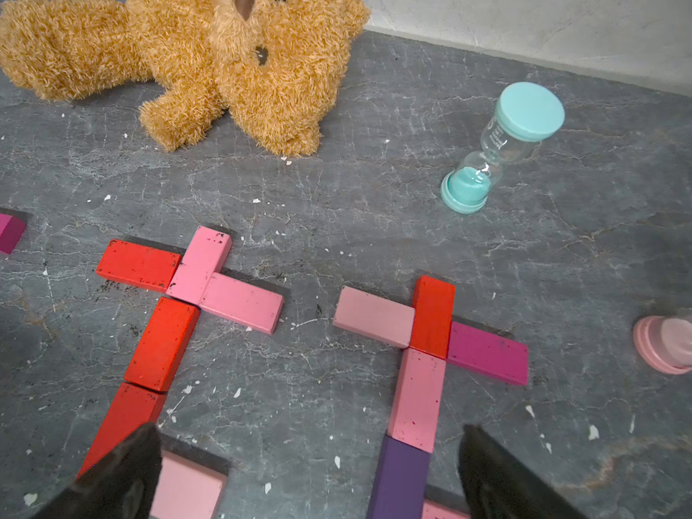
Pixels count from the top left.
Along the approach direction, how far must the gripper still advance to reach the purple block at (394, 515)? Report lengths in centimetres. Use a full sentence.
The axial distance from the jaws to the purple block at (394, 515) is 4.4 centimetres.
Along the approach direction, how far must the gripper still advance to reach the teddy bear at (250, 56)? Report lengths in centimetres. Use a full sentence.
The axial distance from the jaws to the teddy bear at (250, 56) is 22.1 centimetres.
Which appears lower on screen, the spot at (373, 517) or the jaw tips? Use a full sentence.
The spot at (373, 517) is lower in the 2D image.
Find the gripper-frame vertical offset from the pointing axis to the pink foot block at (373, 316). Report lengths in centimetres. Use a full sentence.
The gripper's vertical error to the pink foot block at (373, 316), expressed in its own frame, is 5.1 centimetres down.
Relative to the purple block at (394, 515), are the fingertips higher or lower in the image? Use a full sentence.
In the image, the fingertips appear higher than the purple block at (394, 515).
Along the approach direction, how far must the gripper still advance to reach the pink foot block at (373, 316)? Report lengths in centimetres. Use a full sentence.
The axial distance from the jaws to the pink foot block at (373, 316) is 13.3 centimetres.
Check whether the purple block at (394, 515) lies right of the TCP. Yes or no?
yes
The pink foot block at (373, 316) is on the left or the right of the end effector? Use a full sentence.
To reach the pink foot block at (373, 316), the hand has to go right.
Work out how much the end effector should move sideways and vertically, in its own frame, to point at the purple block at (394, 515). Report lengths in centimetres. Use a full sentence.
The in-plane displacement from the gripper axis to the purple block at (394, 515) amounts to 5.0 centimetres right and 13.1 centimetres down.
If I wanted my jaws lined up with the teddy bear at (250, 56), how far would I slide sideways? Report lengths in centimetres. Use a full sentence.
The off-center distance of the teddy bear at (250, 56) from the gripper centerline is 5.3 centimetres left.
